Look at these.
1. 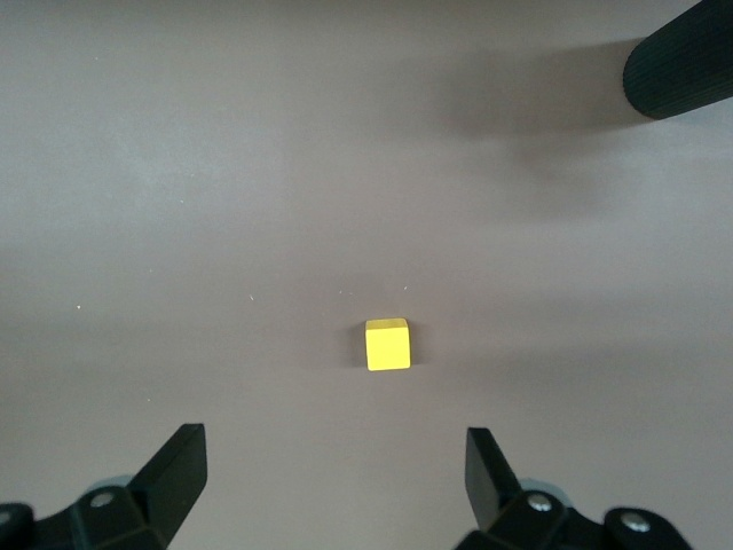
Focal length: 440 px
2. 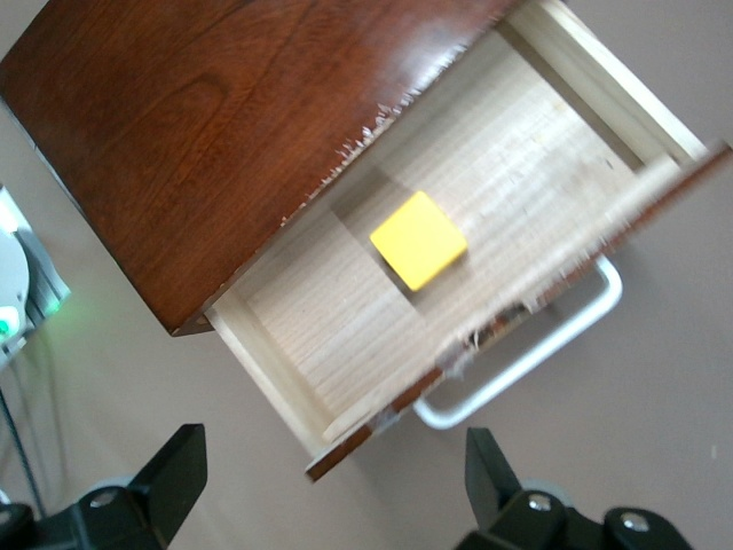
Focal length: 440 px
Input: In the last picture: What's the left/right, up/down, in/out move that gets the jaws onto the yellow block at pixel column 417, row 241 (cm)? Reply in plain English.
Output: 4.5 cm right, 6.7 cm up and 14.4 cm forward from the fingertips.
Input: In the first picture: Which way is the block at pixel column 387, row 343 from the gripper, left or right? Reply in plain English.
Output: Confirmed: right.
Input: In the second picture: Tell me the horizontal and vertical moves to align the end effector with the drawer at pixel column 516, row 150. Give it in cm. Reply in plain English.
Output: 12.2 cm right and 13.4 cm up, roughly.
